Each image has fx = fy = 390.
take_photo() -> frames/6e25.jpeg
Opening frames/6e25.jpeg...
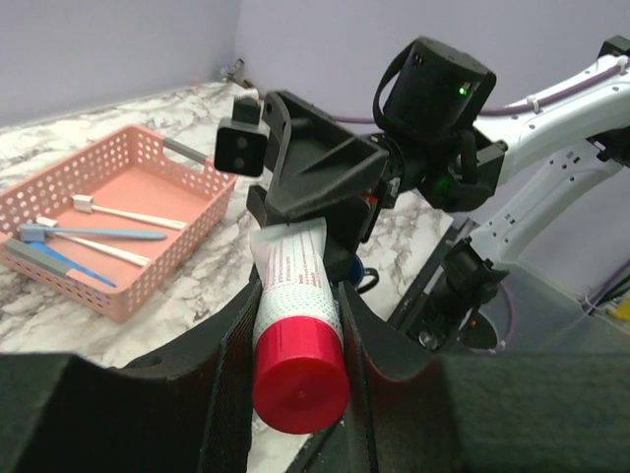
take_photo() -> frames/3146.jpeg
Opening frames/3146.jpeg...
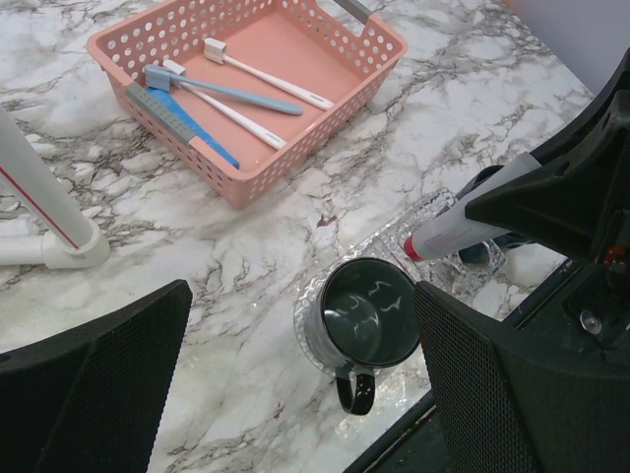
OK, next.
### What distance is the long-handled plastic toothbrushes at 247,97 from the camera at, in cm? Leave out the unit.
45.8

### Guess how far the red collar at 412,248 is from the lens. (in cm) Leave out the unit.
34.9

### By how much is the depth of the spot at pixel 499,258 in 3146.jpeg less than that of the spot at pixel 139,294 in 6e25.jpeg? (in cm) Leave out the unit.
8.9

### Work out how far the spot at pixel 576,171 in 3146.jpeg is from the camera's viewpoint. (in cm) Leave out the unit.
18.5

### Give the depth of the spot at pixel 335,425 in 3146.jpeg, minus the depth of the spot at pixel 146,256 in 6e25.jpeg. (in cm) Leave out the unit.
-20.3

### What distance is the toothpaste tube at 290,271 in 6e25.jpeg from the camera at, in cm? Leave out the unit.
13.8

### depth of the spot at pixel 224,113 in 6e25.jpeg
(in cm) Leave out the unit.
92.0

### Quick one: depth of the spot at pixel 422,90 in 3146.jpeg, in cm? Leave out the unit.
56.7

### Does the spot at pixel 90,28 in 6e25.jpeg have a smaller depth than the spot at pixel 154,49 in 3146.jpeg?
no

